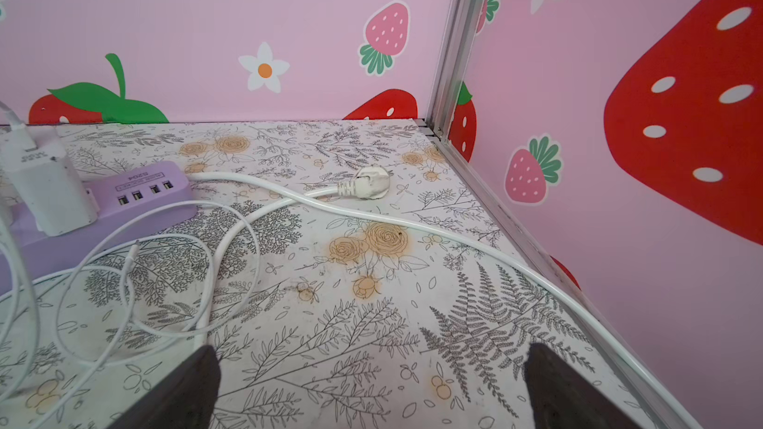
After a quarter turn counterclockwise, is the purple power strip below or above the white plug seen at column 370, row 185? Below.
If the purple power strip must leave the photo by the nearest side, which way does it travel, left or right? Left.
